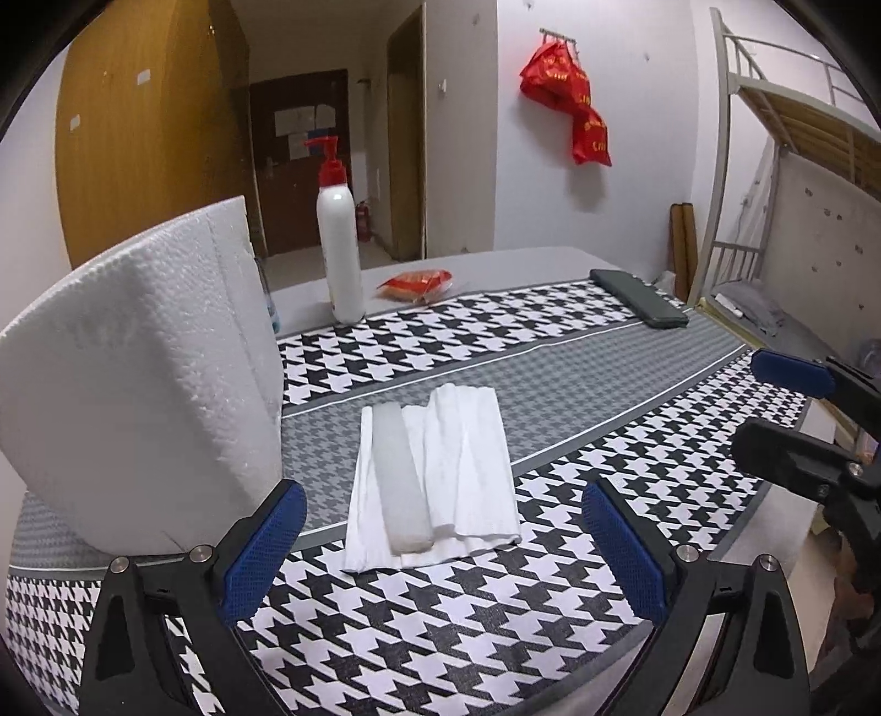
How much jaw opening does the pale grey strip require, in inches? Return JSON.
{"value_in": 0.9}
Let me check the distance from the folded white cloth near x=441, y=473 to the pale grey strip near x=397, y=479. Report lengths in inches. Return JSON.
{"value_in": 1.0}
